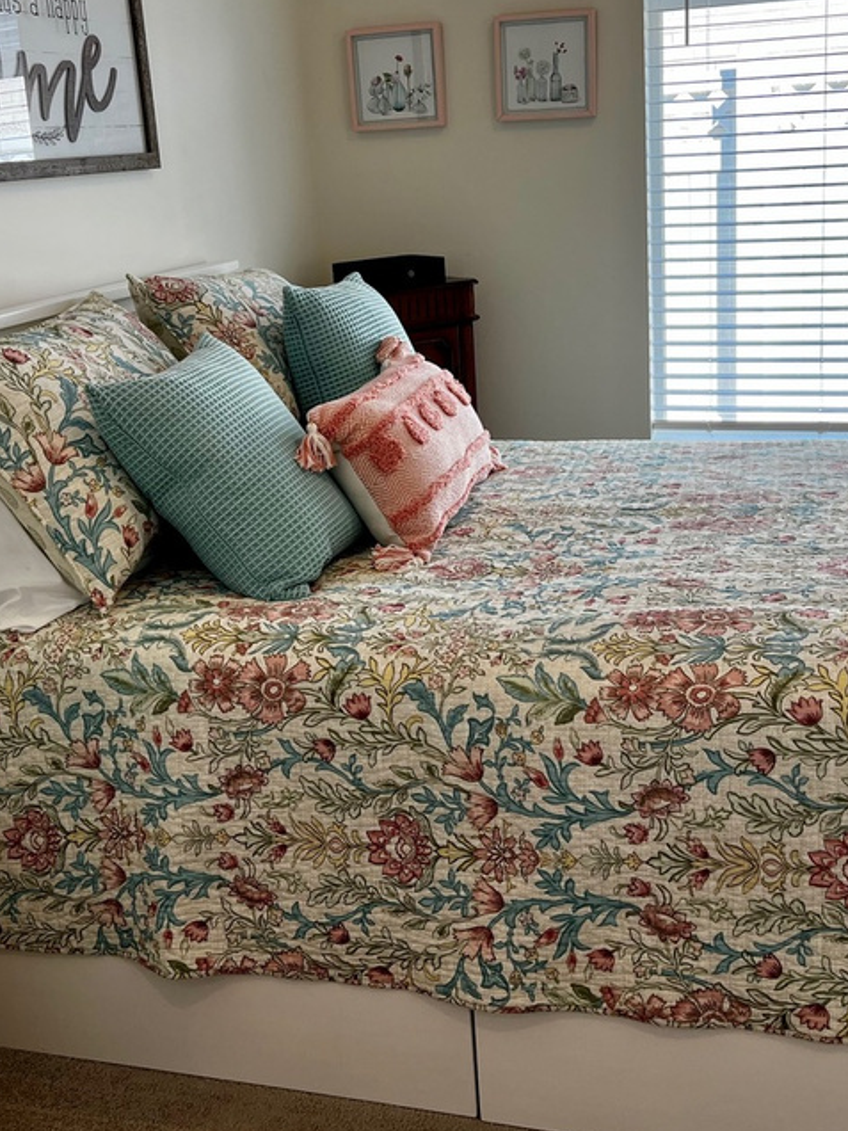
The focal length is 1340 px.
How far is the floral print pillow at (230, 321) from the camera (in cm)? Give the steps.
Edge pixels: (128, 286), (287, 286)
True span: about 30.9 cm
Span in the image = 287 - 128 = 159 px
Distance = focal length * true span / span in the image = 1340 * 30.9 / 159 = 260.4 cm
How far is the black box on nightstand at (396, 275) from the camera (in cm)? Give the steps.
Edge pixels: (331, 280), (446, 267)
True span: about 31.9 cm
Span in the image = sqrt((446 - 331)^2 + (280 - 267)^2) = 116 px
Distance = focal length * true span / span in the image = 1340 * 31.9 / 116 = 368.5 cm
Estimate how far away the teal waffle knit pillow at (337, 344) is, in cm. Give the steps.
Edge pixels: (289, 380), (403, 326)
True span: about 24.8 cm
Span in the image = sqrt((403 - 289)^2 + (380 - 326)^2) = 126 px
Distance = focal length * true span / span in the image = 1340 * 24.8 / 126 = 263.7 cm
